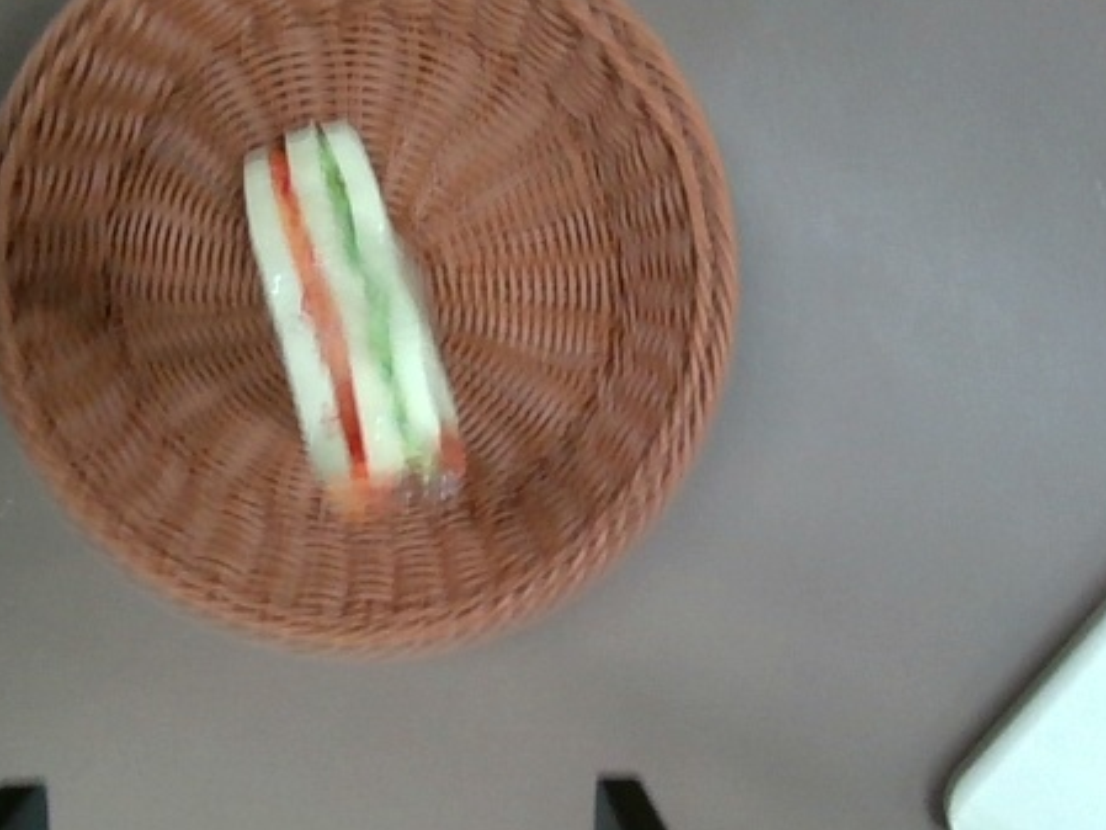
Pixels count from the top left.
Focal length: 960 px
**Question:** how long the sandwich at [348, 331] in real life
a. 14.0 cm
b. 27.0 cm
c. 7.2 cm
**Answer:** a.

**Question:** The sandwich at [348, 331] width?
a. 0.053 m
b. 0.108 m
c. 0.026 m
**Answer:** a.

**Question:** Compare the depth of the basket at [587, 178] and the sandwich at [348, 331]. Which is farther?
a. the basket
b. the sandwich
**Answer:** a.

